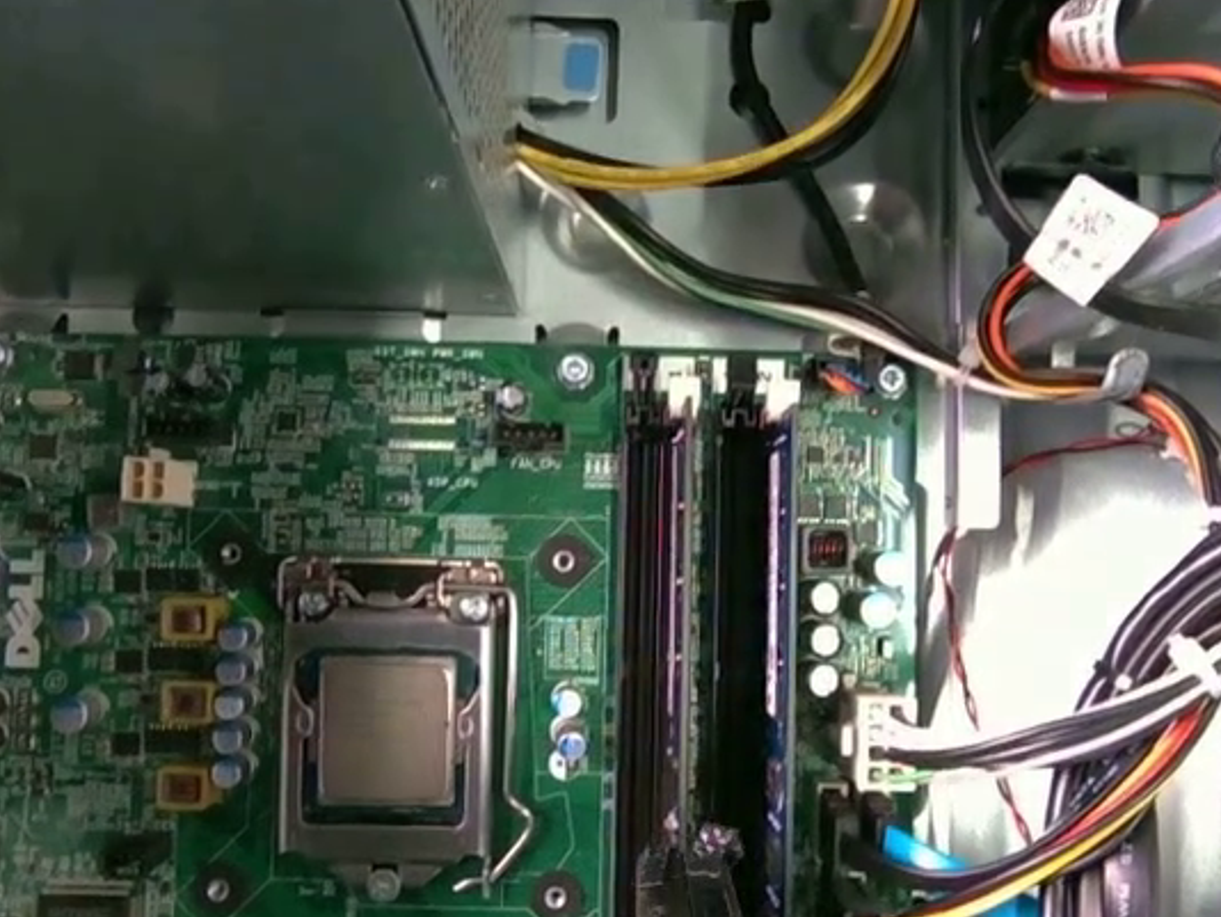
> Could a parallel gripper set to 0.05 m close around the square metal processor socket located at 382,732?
yep
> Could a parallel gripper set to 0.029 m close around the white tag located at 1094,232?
yep
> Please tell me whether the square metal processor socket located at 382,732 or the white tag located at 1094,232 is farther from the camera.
square metal processor socket
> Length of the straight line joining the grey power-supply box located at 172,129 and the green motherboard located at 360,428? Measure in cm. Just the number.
8.7
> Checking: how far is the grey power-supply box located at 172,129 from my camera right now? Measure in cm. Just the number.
12.5
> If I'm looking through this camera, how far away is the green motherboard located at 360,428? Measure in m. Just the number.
0.206
